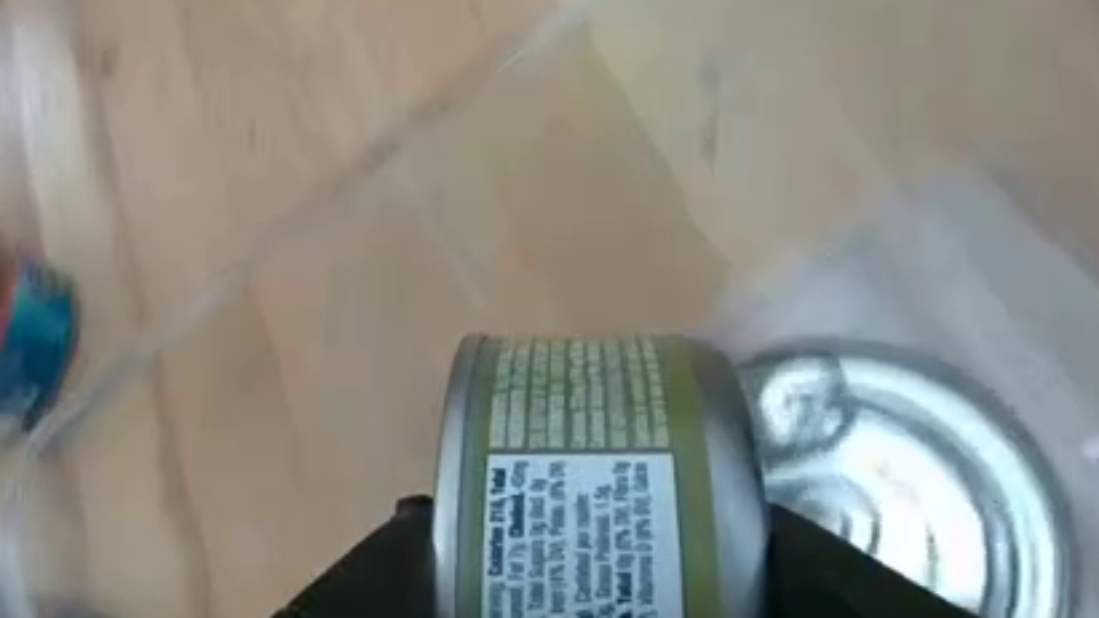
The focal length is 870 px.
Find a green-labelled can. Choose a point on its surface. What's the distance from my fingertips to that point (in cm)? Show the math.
Where the fingertips would meet: pixel (585, 534), depth ≈ 10.9 cm
Green-labelled can: pixel (584, 603), depth ≈ 7.9 cm
Forward = object depth − fingertip depth = 7.9 − 10.9 = -3.0 cm
Right of the fingertips ≈ -0.3 cm
Down from the fingertips ≈ 0.1 cm
Total distance = √(forward² + right² + down²) = √((-3.0)² + (-0.3)² + 0.1²) = 3.0 cm
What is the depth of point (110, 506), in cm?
30.2
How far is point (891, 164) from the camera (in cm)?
21.6
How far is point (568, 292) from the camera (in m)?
0.246
